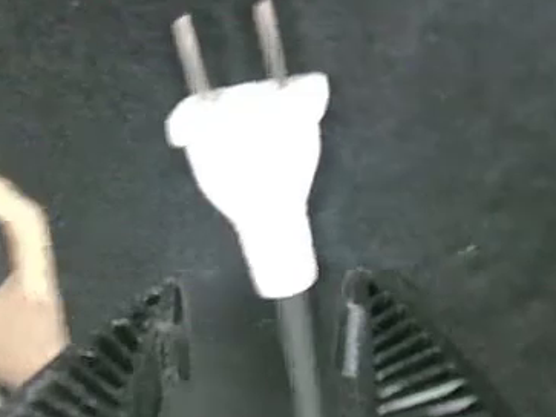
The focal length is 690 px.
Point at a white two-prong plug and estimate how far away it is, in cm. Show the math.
Position in the image: (248, 137)
Edge pixels: (171, 142), (319, 151)
Span in the image = √((319 − 171)² + (151 − 142)²) = 148 px
True span ≈ 2.6 cm
Distance = focal length × true span ÷ span in the image = 690 × 2.6 ÷ 148 = 12.1 cm
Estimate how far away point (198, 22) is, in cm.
11.4
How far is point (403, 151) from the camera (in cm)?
11.9
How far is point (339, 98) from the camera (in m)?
0.12
